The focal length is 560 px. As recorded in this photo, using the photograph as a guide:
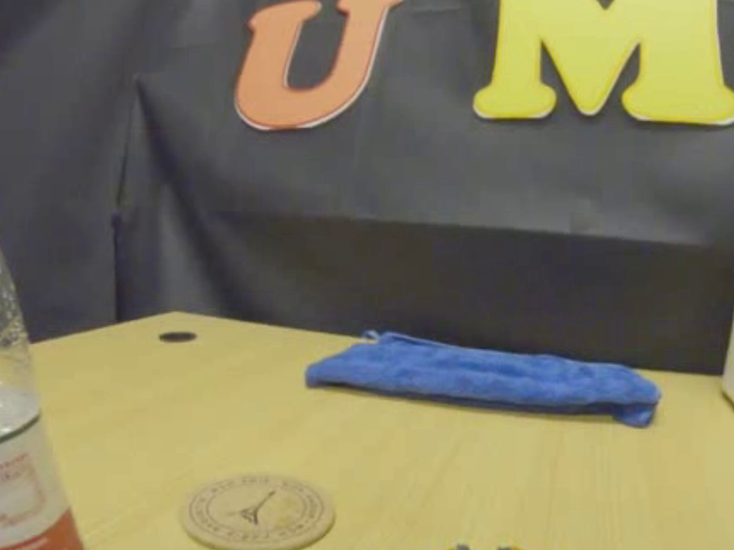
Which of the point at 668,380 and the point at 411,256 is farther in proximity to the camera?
the point at 411,256

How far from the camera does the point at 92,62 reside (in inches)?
40.07

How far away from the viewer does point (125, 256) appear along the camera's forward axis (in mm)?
1071

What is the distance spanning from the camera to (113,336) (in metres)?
0.78

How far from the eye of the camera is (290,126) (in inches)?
34.67

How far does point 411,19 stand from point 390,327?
553 mm

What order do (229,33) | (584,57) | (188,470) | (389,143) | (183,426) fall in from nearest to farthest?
(188,470)
(183,426)
(584,57)
(389,143)
(229,33)

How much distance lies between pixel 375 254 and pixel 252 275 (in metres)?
0.24

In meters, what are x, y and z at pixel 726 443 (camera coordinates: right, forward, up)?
(0.304, 0.369, -0.164)

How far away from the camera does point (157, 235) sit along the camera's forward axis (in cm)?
103.1

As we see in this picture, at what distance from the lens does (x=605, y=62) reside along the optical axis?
2.038ft

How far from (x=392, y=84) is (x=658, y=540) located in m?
0.76

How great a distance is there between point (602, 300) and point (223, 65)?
85.9 cm

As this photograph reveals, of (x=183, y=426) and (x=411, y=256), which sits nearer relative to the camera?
(x=183, y=426)

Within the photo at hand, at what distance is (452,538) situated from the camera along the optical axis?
26.0cm

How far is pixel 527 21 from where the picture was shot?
0.68 meters

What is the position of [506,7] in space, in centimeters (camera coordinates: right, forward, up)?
(18.1, 70.1, 45.9)

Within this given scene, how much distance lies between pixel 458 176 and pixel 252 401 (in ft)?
1.41

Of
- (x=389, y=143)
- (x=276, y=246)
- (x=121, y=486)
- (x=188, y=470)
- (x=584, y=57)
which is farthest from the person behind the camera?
(x=276, y=246)

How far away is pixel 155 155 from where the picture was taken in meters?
1.04

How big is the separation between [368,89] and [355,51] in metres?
0.10

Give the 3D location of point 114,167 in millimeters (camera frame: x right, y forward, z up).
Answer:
(-559, 1073, 267)

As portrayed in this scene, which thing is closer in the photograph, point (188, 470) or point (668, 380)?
point (188, 470)
